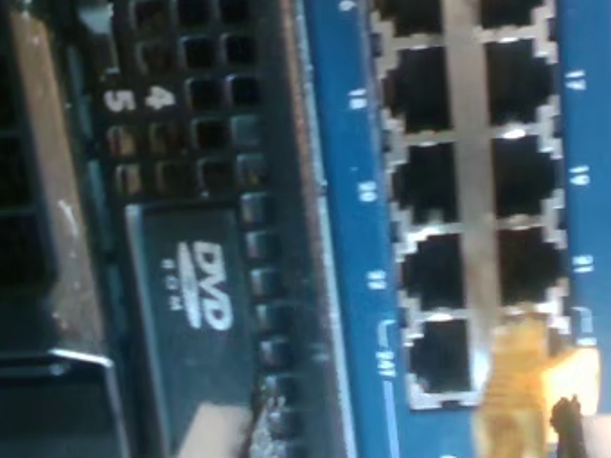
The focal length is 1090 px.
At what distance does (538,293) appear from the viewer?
165 mm

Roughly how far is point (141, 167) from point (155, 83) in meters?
0.012

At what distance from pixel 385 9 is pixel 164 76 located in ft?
0.105

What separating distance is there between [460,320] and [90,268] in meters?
0.055

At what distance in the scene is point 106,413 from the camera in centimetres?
16.9

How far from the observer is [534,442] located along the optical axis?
0.139 metres

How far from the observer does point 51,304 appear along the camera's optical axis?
0.158 metres

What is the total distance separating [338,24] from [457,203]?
3.2 cm

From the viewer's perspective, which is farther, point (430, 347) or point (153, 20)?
point (430, 347)

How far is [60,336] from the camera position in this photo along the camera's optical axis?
15.9cm

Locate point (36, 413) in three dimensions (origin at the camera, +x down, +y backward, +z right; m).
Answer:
(0.027, -0.170, -0.040)

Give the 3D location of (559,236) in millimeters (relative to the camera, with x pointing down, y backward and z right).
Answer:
(1, -161, 38)

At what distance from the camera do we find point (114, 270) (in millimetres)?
163

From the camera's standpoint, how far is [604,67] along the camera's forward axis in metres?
0.151

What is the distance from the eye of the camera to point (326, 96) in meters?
0.158

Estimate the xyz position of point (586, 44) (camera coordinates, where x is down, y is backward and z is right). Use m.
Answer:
(-0.026, -0.151, 0.040)

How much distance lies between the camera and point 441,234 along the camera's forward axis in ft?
0.537
